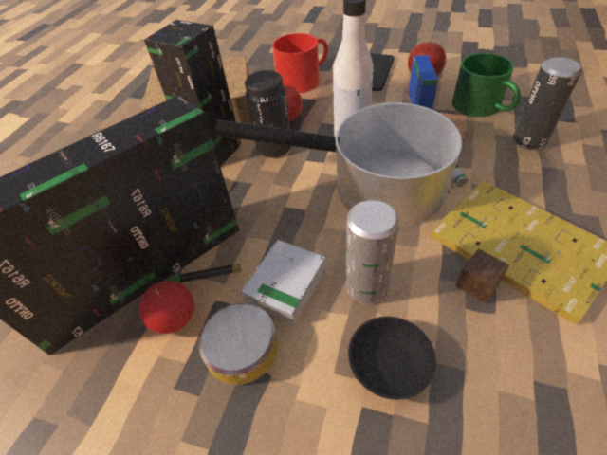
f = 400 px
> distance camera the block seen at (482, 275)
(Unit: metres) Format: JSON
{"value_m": 0.458}
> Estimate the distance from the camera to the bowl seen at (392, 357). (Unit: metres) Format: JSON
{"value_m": 0.438}
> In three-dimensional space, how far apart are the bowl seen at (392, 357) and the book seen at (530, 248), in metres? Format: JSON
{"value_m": 0.237}
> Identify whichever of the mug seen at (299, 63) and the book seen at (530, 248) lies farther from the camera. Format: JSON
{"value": "mug"}
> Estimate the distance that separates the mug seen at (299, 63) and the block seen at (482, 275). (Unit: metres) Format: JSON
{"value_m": 0.530}
